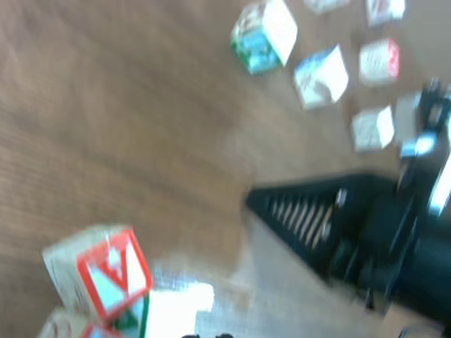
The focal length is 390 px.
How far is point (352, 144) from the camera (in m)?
0.391
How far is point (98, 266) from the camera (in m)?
0.154
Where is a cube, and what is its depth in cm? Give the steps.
Location: (264, 34)
Edges: (231, 46), (295, 25)
Size in pixels = sqrt((295 - 231)^2 + (46 - 25)^2) = 67 px
True size ≈ 4.4 cm
Distance = focal length * true size / size in pixels = 390 * 4.4 / 67 = 25.6 cm
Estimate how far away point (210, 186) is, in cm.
24.4
